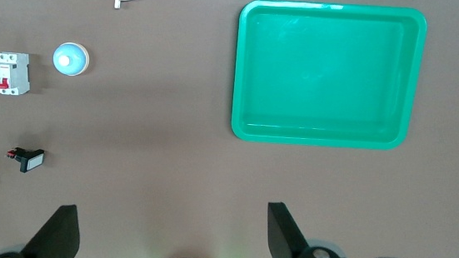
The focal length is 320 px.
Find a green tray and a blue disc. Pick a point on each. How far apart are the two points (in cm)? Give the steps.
Green tray: pixel (326, 71), depth ≈ 61.5 cm
Blue disc: pixel (71, 57), depth ≈ 59.0 cm
Difference across the image ≈ 48.0 cm
Depth difference = 61.5 - 59.0 = 2.5 cm
Total distance = sqrt(difference across the image^2 + depth difference^2) = sqrt(48.0^2 + 2.5^2) = 48.1 cm
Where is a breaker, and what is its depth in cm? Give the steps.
Position in the image: (10, 76)
Edge pixels: (9, 52), (9, 94)
Size in pixels = 94 - 52 = 42 px
Actual size ≈ 7.7 cm
Depth = focal length * actual size / size in pixels = 320 * 7.7 / 42 = 58.7 cm
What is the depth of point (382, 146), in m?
0.610
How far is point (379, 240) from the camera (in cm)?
68.0
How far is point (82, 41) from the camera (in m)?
0.622
